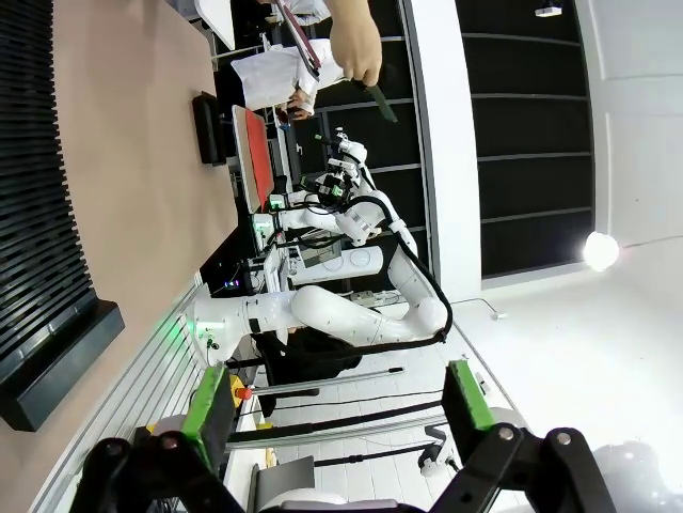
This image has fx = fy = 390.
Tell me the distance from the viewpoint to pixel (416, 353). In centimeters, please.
Estimated at 453.9 cm.
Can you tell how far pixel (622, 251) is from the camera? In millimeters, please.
It's 4898 mm away.
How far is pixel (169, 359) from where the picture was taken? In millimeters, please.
Roughly 845 mm.
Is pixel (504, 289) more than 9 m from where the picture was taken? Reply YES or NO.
NO
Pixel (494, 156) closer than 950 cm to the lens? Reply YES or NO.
YES
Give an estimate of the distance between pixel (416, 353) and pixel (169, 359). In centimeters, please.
Roughly 402.0 cm.
